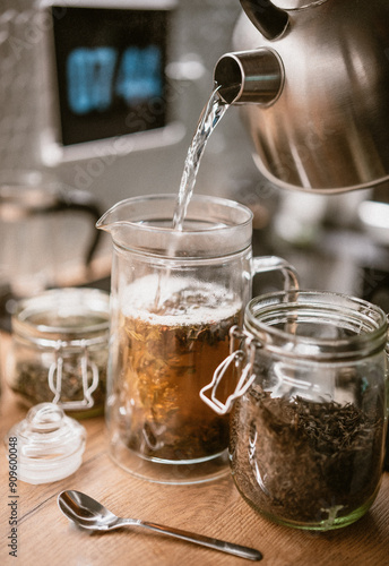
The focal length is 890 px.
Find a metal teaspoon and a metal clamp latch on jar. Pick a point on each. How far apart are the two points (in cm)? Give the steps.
Metal teaspoon: pixel (110, 522), depth ≈ 49.6 cm
Metal clamp latch on jar: pixel (238, 363), depth ≈ 49.9 cm
Offset in the image plane ≈ 11.3 cm
Depth offset = 49.9 − 49.6 = 0.3 cm
Total distance = √(offset in the image plane² + depth offset²) = √(11.3² + 0.3²) = 11.3 cm
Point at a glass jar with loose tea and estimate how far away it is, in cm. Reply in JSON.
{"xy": [61, 350], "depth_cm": 59.5}
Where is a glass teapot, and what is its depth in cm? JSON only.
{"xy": [174, 331], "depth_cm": 51.2}
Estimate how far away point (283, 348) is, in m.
0.474
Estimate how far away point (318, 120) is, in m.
0.496
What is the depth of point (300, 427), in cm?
47.2
